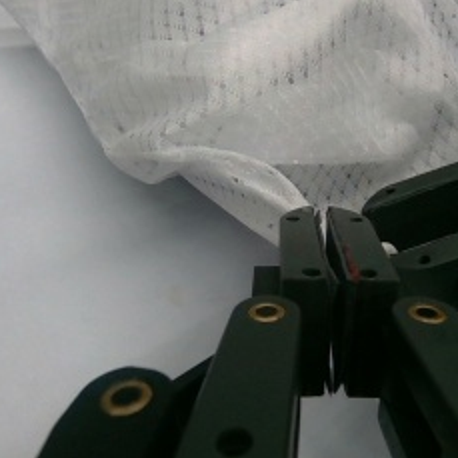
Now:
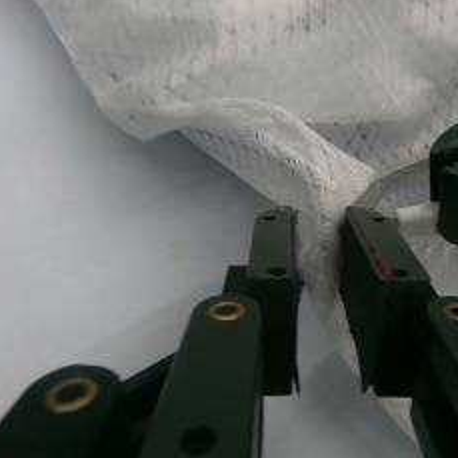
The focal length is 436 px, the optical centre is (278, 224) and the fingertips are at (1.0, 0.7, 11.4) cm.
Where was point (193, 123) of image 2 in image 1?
[187, 167]
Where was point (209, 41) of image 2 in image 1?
[201, 94]
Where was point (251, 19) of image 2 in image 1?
[238, 74]
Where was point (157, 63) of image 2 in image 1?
[156, 115]
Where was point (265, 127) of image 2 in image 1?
[249, 173]
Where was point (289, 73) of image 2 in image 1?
[274, 120]
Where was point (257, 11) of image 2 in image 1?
[244, 67]
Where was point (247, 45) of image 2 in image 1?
[235, 96]
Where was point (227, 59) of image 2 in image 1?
[216, 108]
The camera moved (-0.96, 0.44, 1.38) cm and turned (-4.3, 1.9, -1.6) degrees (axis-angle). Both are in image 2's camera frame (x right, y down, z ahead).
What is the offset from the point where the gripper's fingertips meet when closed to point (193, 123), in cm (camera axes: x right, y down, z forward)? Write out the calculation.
In image 1: (187, 167)
Lens distortion: small
Without the rotation = (187, 167) rotated by (4.3, -1.9, 1.6) degrees = (173, 130)
Shift in x = 173 - 193 = -20 px
Pixels from centre = 173 - 278 = -105 px
Depth = (focal length * move right - pixels from centre * move ahead) / shift = (436 * (-0.96) - (-105) * 1.38) / (-20) = (-418.56 - (-144.9)) / (-20) = -273.66 / (-20) = 13.7 cm
Right of the camera = (x - centre x) * depth / focal length = (193 - 278) * 13.7 / 436 = -2.7 cm
Down from the camera = (y - centre y) * depth / focal length = (123 - 224) * 13.7 / 436 = -3.2 cm
From the fingertips = (right, down, depth) - fingertips = (-2.7, -3.2, 13.7) - (1.0, 0.7, 11.4) = (-3.7, -3.9, 2.3) cm
Between the fingers? no
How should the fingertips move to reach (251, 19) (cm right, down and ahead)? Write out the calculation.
In image 1: (238, 74)
Lens distortion: too large to triangulate
Estimated depth: about 15.5 cm
Right of the camera = (x - centre x) * depth / focal length = (251 - 278) * 15.5 / 436 = -1.0 cm
Down from the camera = (y - centre y) * depth / focal length = (19 - 224) * 15.5 / 436 = -7.3 cm
From the fingertips = (right, down, depth) - fingertips = (-1.0, -7.3, 15.5) - (1.0, 0.7, 11.4) = (-2.0, -8.0, 4.1) cm
Between the fingers? no
